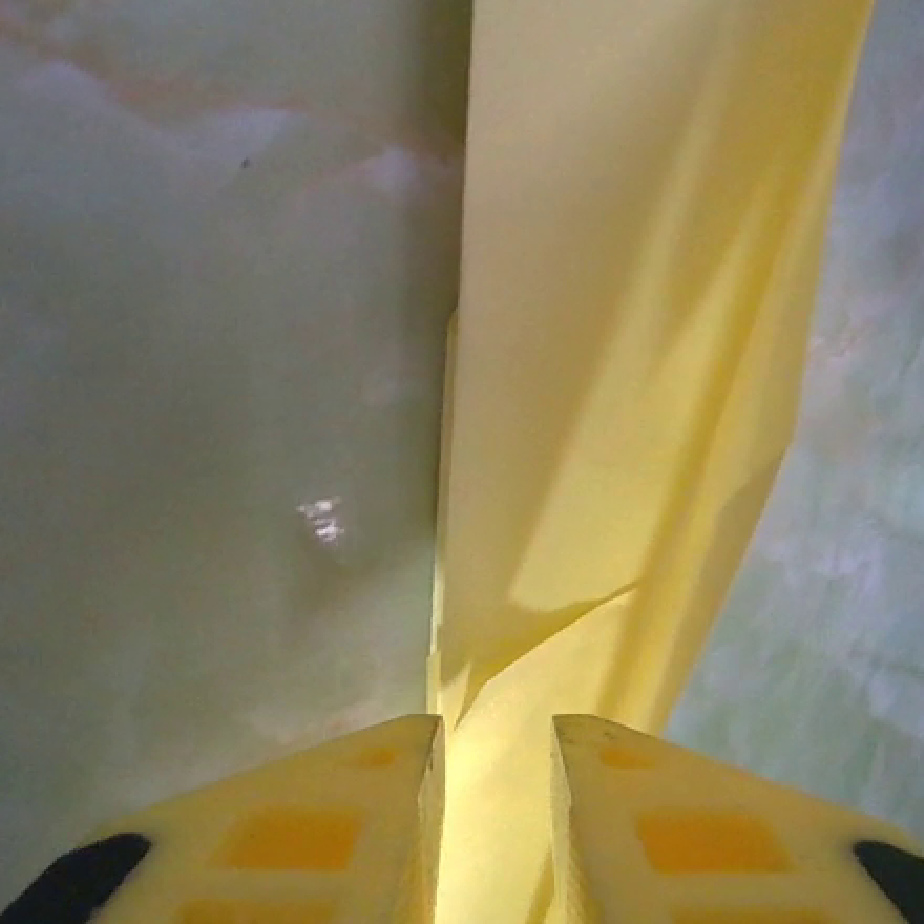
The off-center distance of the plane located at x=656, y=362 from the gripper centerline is 2 cm right.
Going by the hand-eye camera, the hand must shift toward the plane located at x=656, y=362 up.
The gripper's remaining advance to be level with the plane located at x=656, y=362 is 4 cm.
